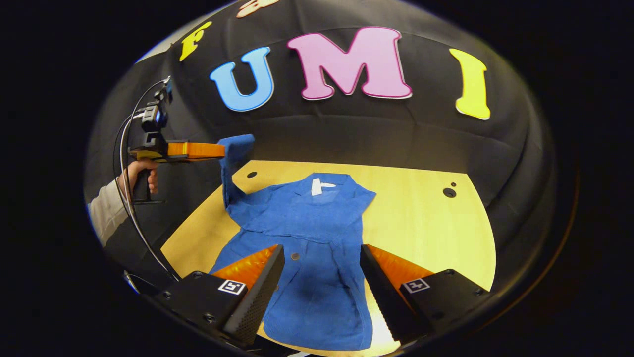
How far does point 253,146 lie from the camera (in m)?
0.78

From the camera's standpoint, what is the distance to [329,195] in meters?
0.53

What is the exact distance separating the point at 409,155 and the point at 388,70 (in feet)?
1.21

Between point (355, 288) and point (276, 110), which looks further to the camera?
point (276, 110)

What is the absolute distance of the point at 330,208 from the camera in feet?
1.54

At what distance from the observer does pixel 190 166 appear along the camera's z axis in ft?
2.46

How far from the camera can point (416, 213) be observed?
396mm

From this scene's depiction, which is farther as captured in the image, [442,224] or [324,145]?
[324,145]

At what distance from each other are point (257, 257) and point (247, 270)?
0.02 m

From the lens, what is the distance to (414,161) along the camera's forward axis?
55.1 centimetres

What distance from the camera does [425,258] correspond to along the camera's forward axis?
27.0cm

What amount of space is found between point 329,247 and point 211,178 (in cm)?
93.6

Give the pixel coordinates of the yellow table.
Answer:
(426, 233)

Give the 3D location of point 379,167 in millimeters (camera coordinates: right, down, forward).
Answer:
(254, -72, 628)

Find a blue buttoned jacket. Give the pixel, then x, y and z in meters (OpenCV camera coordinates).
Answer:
(317, 258), at (-0.003, 0.199, 0.333)

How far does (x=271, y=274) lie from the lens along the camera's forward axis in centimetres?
9.5

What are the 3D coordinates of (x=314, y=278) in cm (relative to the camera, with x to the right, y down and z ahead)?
(-0.9, 23.4, 28.5)

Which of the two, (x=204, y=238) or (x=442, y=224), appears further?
(x=204, y=238)

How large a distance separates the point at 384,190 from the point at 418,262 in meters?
0.30
